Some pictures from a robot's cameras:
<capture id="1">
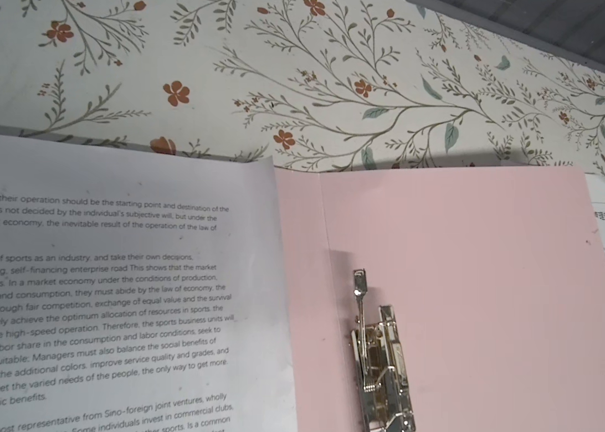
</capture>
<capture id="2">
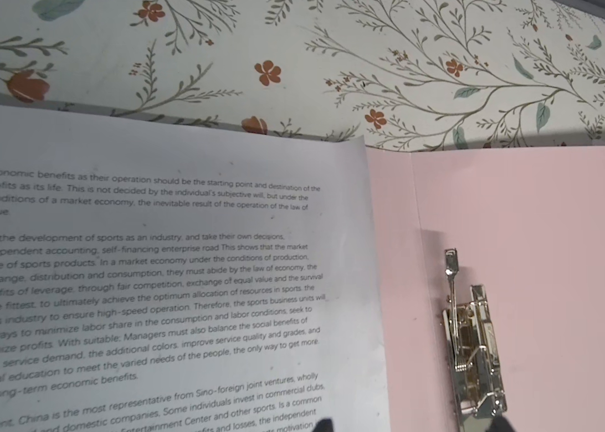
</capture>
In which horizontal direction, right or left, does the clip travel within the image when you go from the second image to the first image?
left
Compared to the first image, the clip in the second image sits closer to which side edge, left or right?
right
